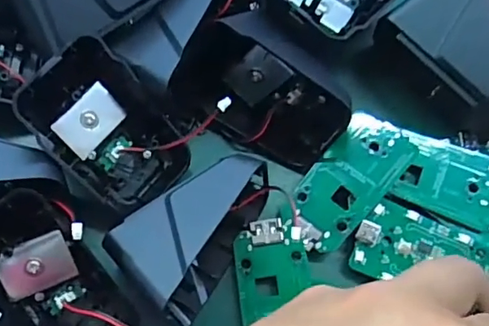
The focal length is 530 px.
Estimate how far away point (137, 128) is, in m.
0.21
